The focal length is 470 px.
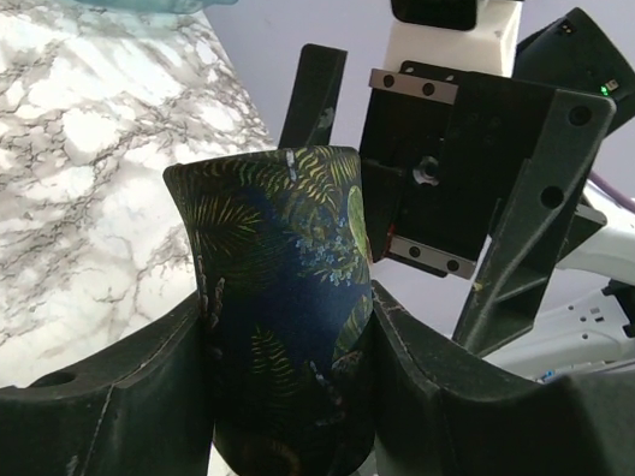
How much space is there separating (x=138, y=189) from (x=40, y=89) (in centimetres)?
11.7

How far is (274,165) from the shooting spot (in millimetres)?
94

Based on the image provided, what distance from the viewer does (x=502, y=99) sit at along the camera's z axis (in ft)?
0.647

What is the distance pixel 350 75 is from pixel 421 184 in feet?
1.886

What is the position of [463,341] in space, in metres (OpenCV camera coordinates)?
(0.050, 0.036, 0.162)

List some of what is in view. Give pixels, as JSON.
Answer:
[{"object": "tie", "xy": [285, 285]}]

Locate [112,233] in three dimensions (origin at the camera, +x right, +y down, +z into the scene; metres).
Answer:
(-0.174, -0.004, 0.397)

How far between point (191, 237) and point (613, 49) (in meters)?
0.240

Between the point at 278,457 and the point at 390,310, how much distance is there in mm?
41

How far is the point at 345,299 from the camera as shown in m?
0.105

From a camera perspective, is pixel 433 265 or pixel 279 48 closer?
pixel 433 265

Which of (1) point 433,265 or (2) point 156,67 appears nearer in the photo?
(1) point 433,265

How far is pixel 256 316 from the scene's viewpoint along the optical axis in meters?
0.100

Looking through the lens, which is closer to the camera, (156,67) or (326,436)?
(326,436)

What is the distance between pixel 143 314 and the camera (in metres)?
0.393

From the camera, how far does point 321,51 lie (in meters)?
0.217

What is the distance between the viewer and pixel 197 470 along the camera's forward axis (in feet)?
0.356

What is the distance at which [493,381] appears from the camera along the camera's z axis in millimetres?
71
